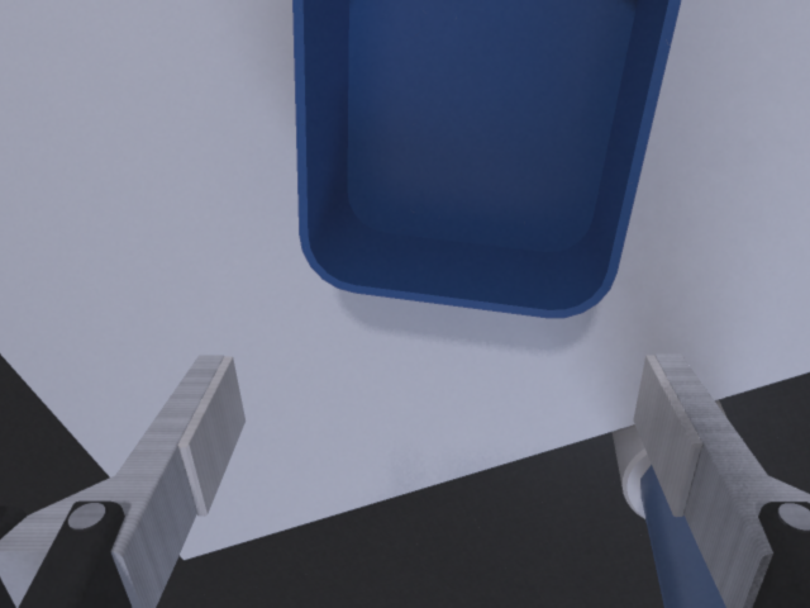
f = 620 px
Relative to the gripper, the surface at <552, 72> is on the right.
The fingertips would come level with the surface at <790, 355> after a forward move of 0.247 metres.
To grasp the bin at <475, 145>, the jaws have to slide right.
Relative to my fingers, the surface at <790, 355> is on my right.
